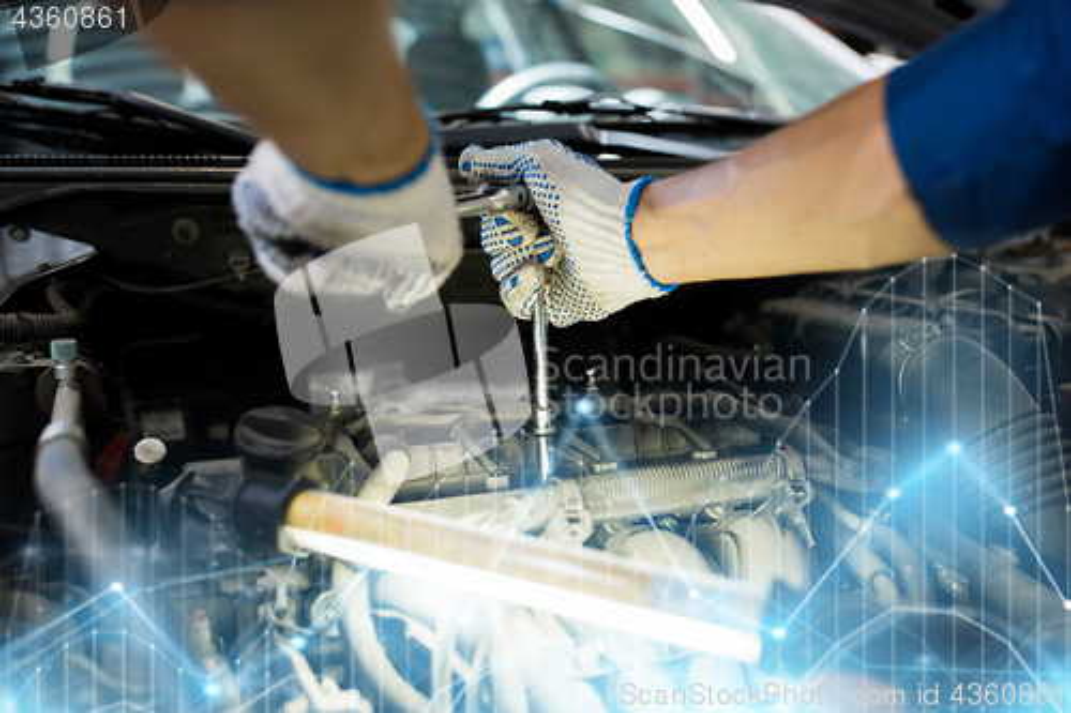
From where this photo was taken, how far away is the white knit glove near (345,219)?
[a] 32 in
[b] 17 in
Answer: [b] 17 in
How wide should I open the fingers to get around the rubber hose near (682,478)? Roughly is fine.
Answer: 1 in
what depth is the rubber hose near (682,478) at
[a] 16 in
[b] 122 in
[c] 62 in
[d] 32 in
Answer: [d] 32 in
